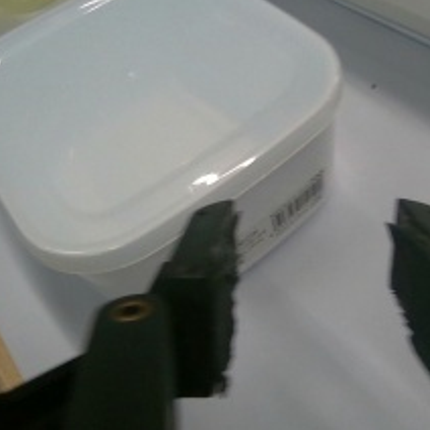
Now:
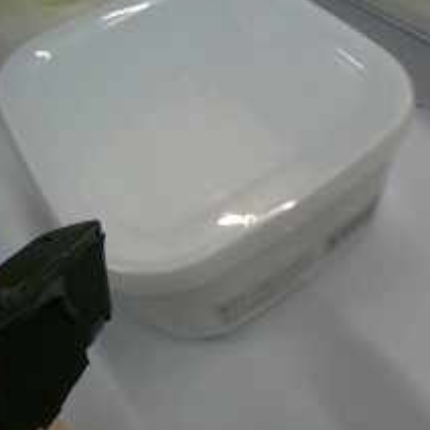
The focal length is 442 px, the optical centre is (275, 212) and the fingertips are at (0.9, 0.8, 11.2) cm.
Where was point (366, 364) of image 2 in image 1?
[313, 338]
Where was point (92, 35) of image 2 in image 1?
[41, 39]
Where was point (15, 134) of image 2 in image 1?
out of view
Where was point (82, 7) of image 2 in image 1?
[39, 12]
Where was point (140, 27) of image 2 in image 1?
[90, 27]
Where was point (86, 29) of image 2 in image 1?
[35, 34]
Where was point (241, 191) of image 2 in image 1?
[189, 165]
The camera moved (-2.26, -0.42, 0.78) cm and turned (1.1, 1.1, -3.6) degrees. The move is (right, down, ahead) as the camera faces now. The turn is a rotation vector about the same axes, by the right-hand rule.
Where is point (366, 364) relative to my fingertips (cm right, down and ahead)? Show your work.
In image 1: (313, 338)
Lens distortion: small
Without the rotation = (313, 338) rotated by (-1.1, -1.1, 3.6) degrees = (296, 349)
Shift in x = 296 − 366 = -70 px
Pixels from centre = 296 − 275 = 21 px
Depth = (focal length × move right − pixels from centre × move ahead) / shift = (442 × (-2.26) − 21 × 0.78) / (-70) = (-998.92 − 16.38) / (-70) = -1015.3 / (-70) = 14.5 cm
Right of the camera = (x − centre x) × depth / focal length = (366 − 275) × 14.5 / 442 = 3.0 cm
Down from the camera = (y − centre y) × depth / focal length = (364 − 212) × 14.5 / 442 = 5.0 cm
From the fingertips = (right, down, depth) − fingertips = (3.0, 5.0, 14.5) − (0.9, 0.8, 11.2) = (2.1, 4.2, 3.3) cm
If I closed now, would that point be between the fingertips? no
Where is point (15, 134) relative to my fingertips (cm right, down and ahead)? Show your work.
In image 1: out of view, so can't triangulate
Depth ≈ 13.5 cm
Right of the camera = (x − centre x) × depth / focal length = (15 − 275) × 13.5 / 442 = -7.9 cm
Down from the camera = (y − centre y) × depth / focal length = (134 − 212) × 13.5 / 442 = -2.4 cm
From the fingertips = (right, down, depth) − fingertips = (-7.9, -2.4, 13.5) − (0.9, 0.8, 11.2) = (-8.8, -3.2, 2.3) cm
If I closed now, would that point be between the fingertips? no
